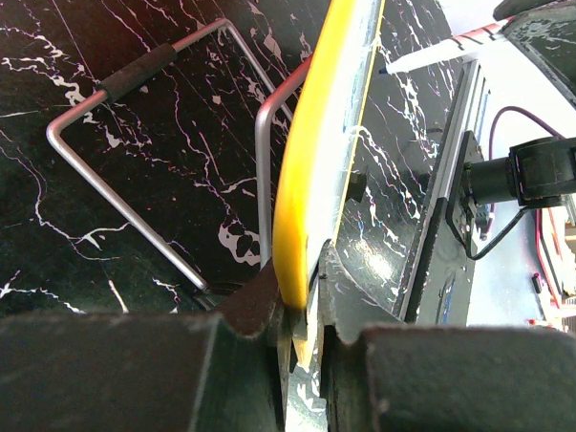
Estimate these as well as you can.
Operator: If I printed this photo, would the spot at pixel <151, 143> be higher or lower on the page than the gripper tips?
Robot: higher
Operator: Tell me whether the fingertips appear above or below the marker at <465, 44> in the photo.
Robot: below
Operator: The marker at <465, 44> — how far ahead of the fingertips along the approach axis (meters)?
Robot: 0.101
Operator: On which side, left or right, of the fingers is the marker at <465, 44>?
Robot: right
